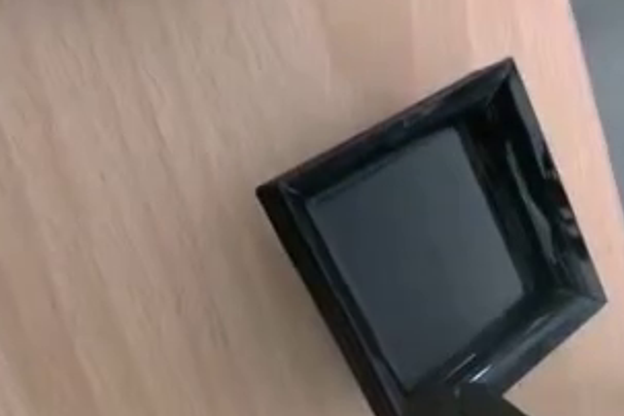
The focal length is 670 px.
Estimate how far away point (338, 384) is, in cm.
15.4
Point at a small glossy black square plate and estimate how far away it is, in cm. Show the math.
Position in the image: (425, 221)
Edge pixels: (382, 124), (516, 377)
Size in the image = sqrt((516 - 382)^2 + (377 - 124)^2) = 286 px
Physical size: about 6.5 cm
Distance = focal length * physical size / size in the image = 670 * 6.5 / 286 = 15.2 cm
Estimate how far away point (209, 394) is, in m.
0.138
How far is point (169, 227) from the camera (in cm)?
13.3
